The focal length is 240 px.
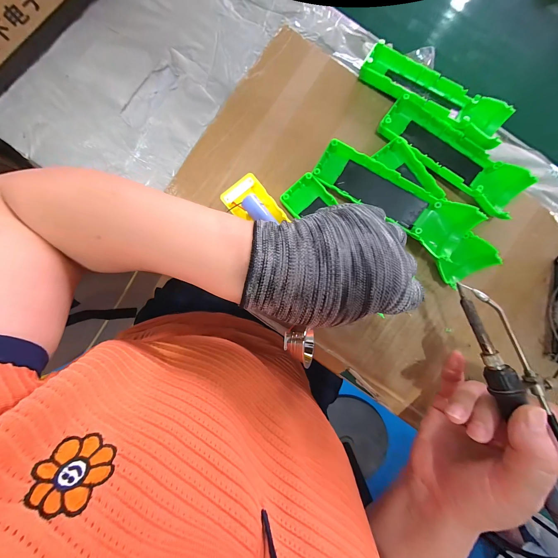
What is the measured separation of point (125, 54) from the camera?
269 millimetres

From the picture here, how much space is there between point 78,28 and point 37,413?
386 mm

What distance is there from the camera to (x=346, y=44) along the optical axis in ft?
0.90

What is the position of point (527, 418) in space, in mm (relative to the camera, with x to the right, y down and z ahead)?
(169, 95, 164)

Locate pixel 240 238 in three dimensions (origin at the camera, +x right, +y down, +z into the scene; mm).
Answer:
(-26, -28, 163)

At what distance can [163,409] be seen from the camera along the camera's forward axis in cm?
16.2

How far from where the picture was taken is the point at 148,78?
10.67 inches

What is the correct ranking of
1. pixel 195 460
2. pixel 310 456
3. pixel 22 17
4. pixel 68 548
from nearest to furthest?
pixel 68 548 < pixel 195 460 < pixel 310 456 < pixel 22 17

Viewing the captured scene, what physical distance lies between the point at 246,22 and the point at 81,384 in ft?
1.26

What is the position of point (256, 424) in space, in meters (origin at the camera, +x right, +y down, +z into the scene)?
(-0.018, 0.118, 0.196)

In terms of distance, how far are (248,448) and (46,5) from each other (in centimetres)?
45.2

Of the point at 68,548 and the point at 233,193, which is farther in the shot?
the point at 233,193

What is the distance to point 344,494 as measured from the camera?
206 millimetres

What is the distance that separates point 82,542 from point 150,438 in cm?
4.5

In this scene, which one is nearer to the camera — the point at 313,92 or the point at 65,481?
the point at 65,481

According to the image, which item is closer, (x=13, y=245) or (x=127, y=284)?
(x=13, y=245)

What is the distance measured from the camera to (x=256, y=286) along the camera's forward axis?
15.8 cm

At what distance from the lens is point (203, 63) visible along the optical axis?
0.890ft

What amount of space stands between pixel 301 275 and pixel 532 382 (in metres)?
0.19

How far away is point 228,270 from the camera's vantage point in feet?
0.53

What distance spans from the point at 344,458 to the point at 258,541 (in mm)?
120

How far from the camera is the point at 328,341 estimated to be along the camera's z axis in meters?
0.27

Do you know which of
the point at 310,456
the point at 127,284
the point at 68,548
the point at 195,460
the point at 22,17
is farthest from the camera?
the point at 127,284
